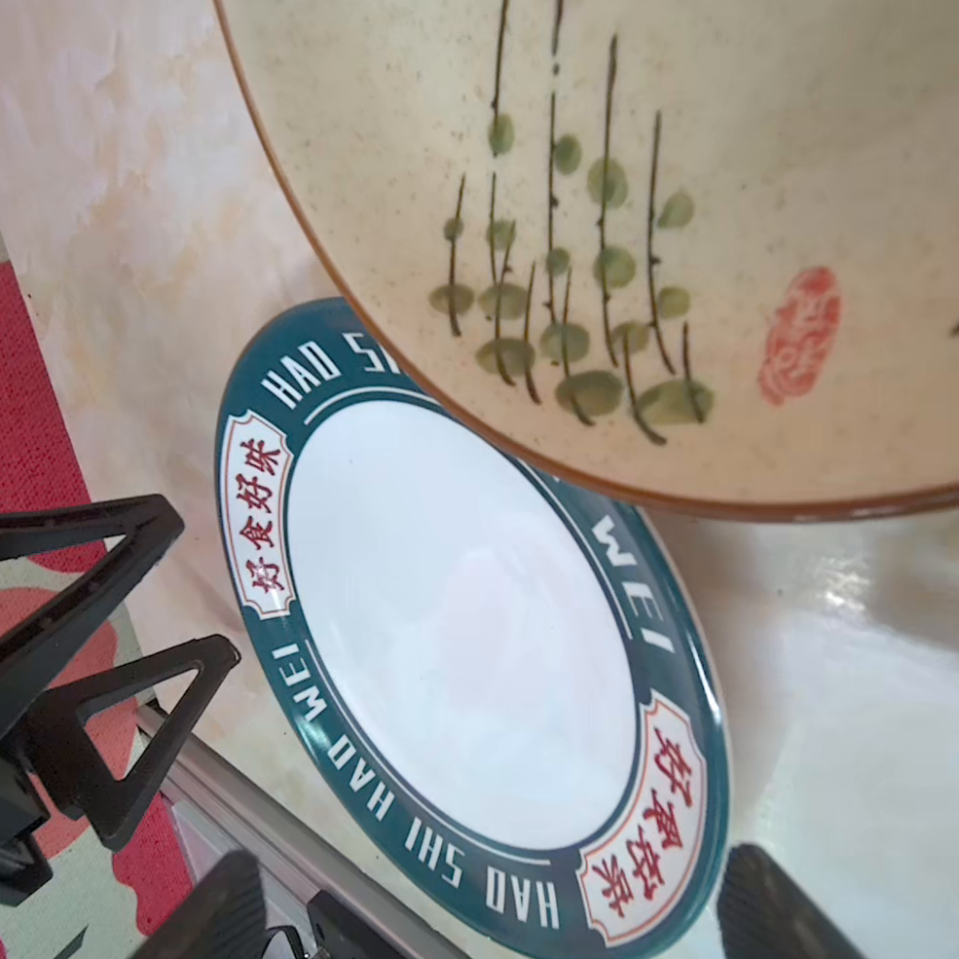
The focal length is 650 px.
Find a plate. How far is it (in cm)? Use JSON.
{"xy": [476, 637], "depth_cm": 18.2}
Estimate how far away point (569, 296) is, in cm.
11.7
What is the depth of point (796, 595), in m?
0.122
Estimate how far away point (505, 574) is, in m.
0.166
